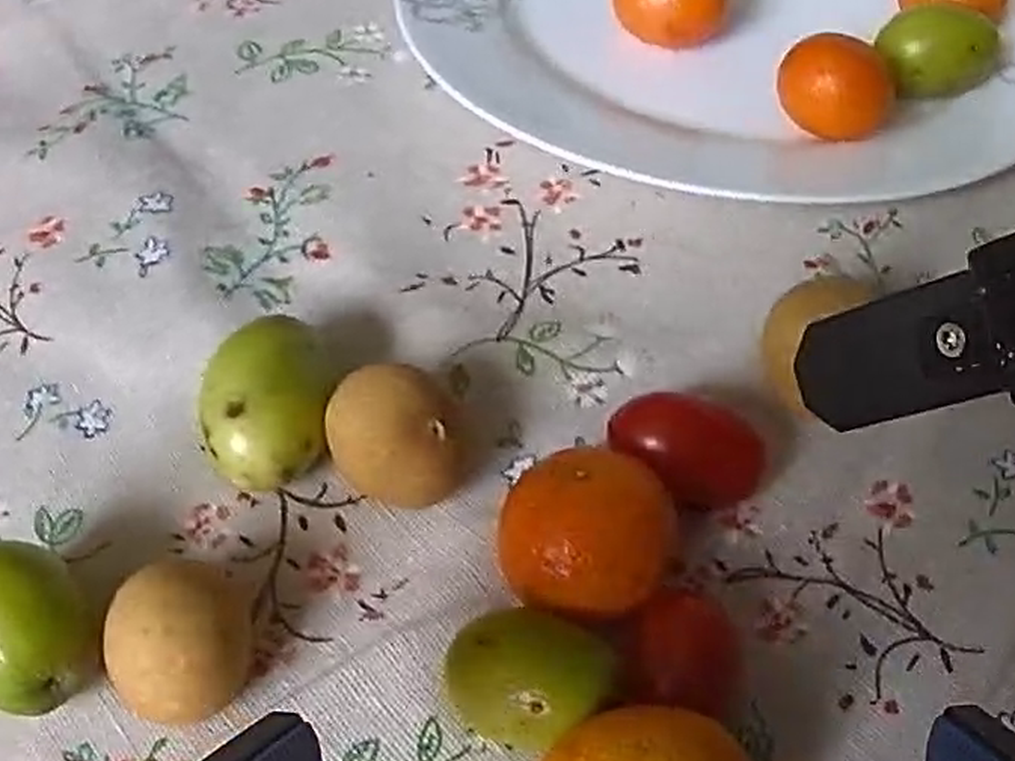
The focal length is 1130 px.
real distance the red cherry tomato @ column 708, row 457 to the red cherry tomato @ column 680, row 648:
0.041 m
